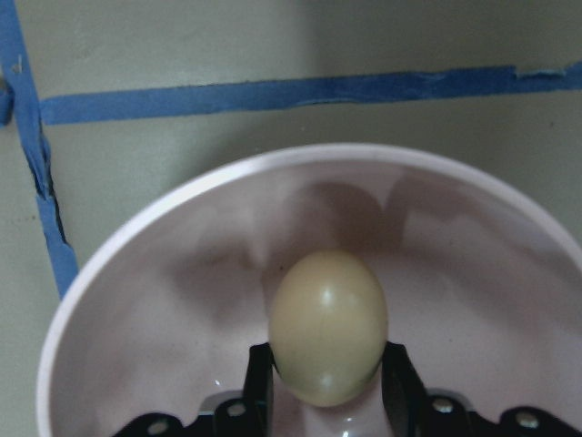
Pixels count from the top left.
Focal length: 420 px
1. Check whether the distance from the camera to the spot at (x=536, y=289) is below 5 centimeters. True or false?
False.
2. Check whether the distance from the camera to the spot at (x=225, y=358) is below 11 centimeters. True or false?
False.
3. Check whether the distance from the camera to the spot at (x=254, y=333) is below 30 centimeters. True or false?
True.
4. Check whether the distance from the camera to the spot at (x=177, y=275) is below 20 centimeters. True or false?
True.
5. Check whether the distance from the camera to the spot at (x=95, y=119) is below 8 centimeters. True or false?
False.
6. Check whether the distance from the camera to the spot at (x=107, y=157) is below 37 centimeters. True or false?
True.
